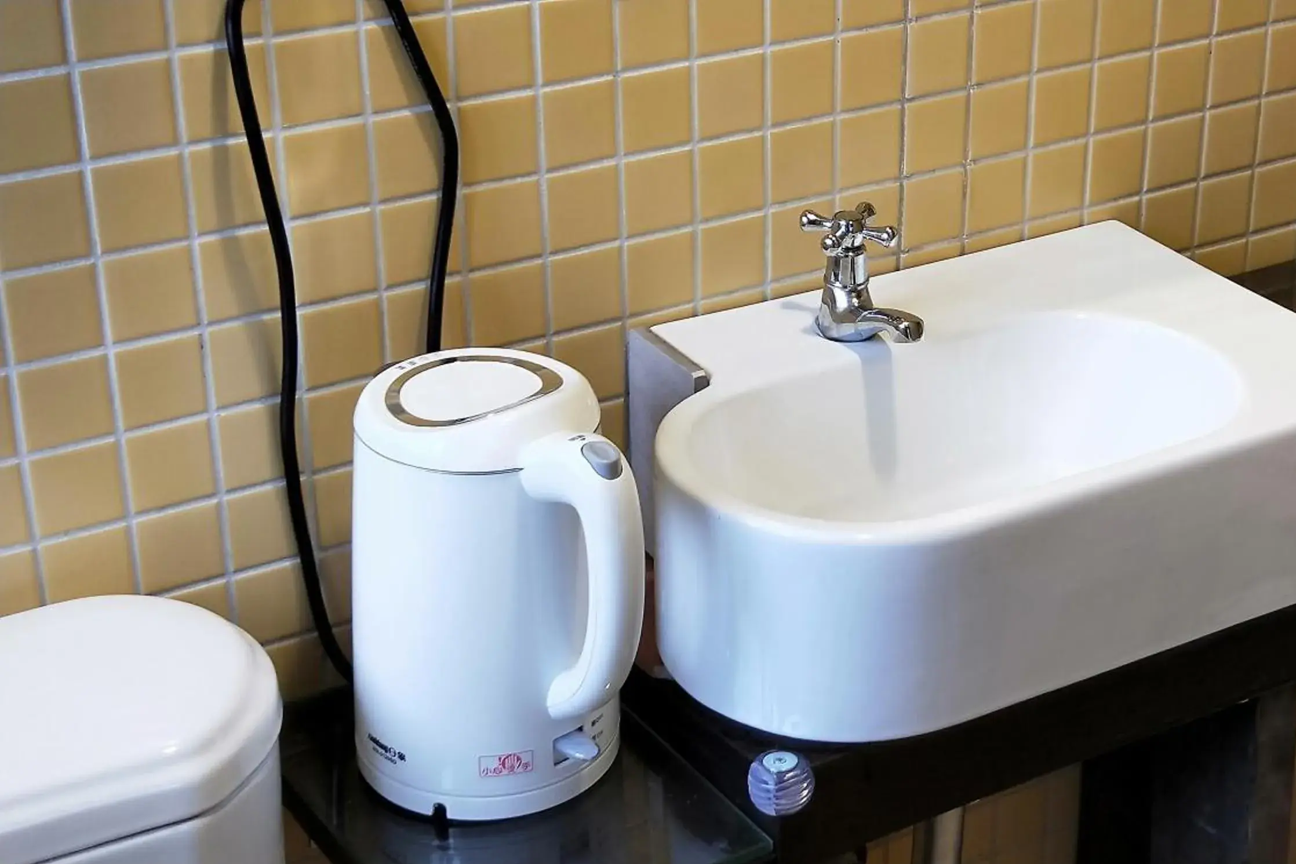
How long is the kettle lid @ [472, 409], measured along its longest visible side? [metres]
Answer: 0.13 metres
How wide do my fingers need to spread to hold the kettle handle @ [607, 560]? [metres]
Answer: 0.03 metres
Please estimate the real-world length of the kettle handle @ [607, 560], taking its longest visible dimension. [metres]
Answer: 0.14 metres
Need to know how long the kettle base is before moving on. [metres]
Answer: 0.13 metres
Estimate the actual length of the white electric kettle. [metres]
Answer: 0.25 metres
